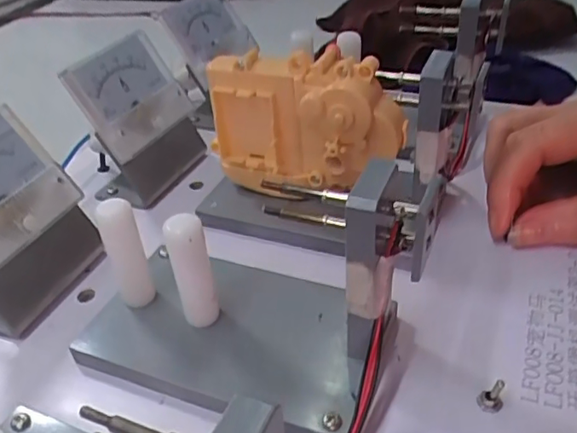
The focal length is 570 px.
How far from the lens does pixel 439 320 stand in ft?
0.804

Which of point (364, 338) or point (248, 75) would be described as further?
point (248, 75)

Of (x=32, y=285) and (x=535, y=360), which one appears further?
(x=32, y=285)

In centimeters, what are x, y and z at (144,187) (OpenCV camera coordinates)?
(-8.2, -1.6, 32.6)

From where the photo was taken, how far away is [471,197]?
317 millimetres

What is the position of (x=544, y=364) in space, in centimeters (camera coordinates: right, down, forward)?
(10.0, 5.8, 22.4)

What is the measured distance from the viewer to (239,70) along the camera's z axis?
28.0 centimetres

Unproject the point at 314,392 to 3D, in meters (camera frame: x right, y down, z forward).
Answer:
(0.009, 0.065, 0.211)

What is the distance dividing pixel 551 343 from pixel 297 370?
0.104 metres

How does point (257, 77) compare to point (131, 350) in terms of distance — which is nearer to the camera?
point (131, 350)

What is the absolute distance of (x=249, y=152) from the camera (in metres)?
0.303

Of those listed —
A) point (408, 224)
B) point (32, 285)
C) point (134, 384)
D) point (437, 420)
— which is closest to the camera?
point (408, 224)

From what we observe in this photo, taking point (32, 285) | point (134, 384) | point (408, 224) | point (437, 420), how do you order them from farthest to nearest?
point (32, 285) → point (134, 384) → point (437, 420) → point (408, 224)

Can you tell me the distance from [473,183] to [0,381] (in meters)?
0.261

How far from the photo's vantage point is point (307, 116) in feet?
0.882

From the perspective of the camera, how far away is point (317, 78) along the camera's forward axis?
26.3 cm

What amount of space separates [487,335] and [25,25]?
37.00 inches

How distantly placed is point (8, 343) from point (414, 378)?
176 millimetres

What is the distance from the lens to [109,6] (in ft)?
3.237

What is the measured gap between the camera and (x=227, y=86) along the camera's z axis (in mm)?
284

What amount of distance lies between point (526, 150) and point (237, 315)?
0.154 metres

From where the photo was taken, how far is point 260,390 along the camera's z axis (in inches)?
8.36

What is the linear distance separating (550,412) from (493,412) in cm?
2.0
